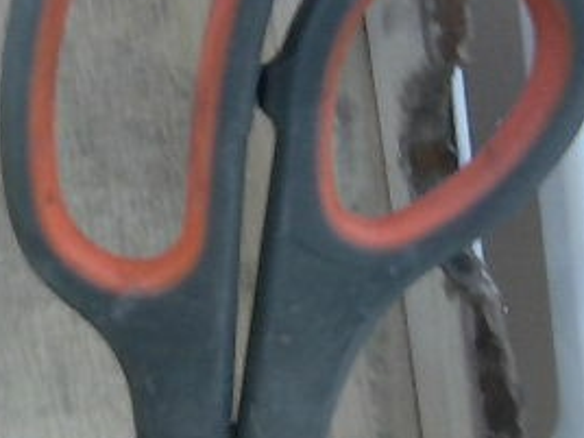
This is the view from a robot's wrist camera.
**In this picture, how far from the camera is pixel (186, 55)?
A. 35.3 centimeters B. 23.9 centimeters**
B

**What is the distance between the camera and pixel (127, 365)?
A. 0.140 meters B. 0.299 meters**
A

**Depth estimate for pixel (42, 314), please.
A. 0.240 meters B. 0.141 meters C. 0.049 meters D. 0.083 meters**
A

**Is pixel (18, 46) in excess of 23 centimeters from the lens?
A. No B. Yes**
A

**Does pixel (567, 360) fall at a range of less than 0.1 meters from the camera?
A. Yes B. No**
B

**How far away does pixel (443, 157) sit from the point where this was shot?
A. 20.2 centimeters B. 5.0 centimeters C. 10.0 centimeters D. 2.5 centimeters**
A

